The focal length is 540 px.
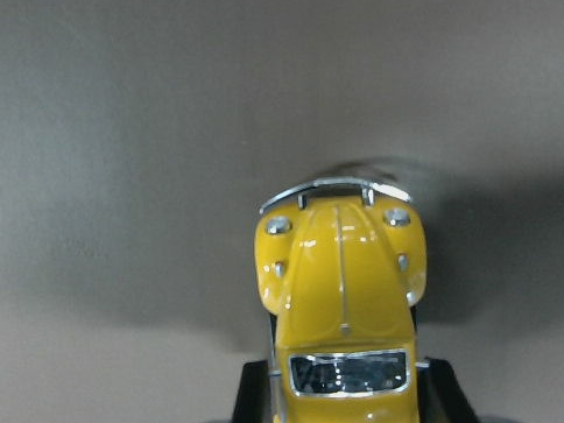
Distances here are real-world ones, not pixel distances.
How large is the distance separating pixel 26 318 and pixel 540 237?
6.79 inches

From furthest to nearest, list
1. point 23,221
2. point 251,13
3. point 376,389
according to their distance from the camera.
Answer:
1. point 23,221
2. point 251,13
3. point 376,389

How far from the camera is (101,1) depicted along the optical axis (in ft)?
0.522

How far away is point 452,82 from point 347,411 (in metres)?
0.098

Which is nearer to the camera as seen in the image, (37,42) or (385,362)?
(385,362)

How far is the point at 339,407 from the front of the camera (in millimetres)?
135

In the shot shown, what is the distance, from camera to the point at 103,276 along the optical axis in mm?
182

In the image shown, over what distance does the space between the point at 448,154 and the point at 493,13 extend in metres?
0.043

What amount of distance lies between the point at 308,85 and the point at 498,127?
5.9cm

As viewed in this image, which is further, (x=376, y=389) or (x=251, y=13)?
(x=251, y=13)

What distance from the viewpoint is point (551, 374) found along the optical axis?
18.2 centimetres

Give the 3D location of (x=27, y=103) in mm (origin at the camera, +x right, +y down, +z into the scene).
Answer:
(-78, -33, 168)

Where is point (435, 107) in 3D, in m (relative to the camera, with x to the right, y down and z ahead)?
(0.046, -0.031, 0.162)

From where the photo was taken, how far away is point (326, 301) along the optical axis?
13.6 cm

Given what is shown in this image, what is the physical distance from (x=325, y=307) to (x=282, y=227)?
1.02 inches

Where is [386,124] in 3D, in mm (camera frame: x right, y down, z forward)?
(32, -27, 164)

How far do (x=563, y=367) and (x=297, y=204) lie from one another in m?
0.110

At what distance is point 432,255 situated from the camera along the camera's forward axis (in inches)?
6.84

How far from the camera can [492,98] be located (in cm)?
16.0

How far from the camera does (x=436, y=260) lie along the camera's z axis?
0.174 m

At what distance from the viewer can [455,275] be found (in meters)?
0.175

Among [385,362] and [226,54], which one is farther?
[226,54]

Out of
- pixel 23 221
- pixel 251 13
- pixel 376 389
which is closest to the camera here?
pixel 376 389
